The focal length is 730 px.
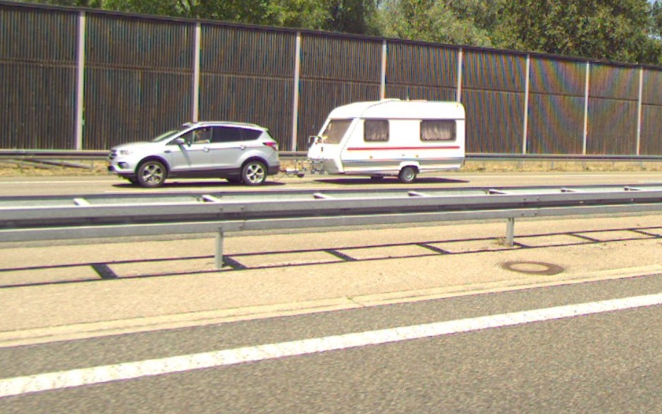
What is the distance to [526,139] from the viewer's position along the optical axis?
34966 millimetres

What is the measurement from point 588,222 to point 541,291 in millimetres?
4938

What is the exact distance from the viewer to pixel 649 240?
32.1ft

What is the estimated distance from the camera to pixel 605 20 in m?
35.9

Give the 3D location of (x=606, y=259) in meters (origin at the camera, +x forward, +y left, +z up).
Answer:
(8.43, -3.25, -0.59)

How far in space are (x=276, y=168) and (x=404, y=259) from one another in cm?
1258

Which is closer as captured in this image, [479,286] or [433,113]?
[479,286]

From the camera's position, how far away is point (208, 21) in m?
27.6

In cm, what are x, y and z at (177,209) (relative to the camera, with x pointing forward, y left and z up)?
(756, 153, -1)

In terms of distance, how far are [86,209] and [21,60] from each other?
20.4 m

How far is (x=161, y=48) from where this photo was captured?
2708 cm

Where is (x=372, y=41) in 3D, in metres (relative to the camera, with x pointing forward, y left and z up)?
(30.66, -1.78, 6.77)

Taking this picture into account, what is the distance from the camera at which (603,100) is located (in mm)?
36972

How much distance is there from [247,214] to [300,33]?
22.6 m

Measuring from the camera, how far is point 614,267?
314 inches

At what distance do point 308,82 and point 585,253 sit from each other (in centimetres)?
2204

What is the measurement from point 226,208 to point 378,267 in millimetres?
1672

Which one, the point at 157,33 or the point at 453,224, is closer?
the point at 453,224

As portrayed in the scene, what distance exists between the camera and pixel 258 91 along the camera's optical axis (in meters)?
28.8

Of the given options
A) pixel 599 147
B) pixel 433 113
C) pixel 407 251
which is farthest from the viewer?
pixel 599 147

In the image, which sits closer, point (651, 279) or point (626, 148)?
point (651, 279)

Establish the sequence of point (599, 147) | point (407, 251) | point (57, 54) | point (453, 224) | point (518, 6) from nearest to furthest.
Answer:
1. point (407, 251)
2. point (453, 224)
3. point (57, 54)
4. point (599, 147)
5. point (518, 6)

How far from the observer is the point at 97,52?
26185 millimetres
